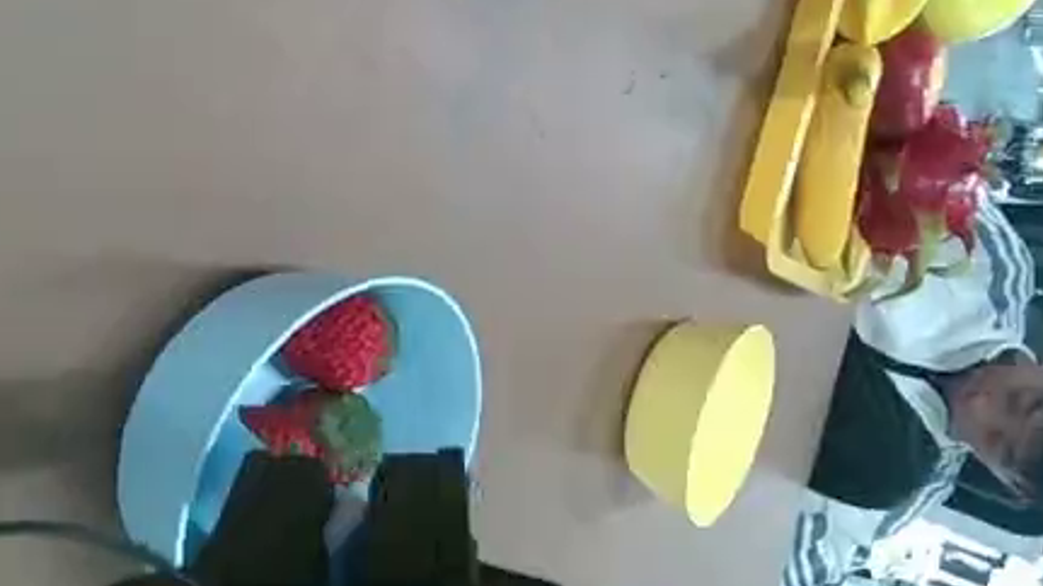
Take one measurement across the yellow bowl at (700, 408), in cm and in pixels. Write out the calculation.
Real size ≈ 9.9 cm
Opposite edges: (671, 500), (723, 326)
Size in the image = √((723 − 671)² + (500 − 326)²) = 182 px
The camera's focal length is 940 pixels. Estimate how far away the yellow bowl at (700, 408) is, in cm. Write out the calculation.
Distance = focal length × real size / size in the image = 940 × 9.9 / 182 = 51.1 cm
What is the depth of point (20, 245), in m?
0.23
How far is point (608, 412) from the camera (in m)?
0.51
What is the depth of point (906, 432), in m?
0.90
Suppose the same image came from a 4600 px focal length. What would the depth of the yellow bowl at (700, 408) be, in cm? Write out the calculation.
Distance = focal length × real size / size in the image = 4600 × 9.9 / 182 = 250.2 cm
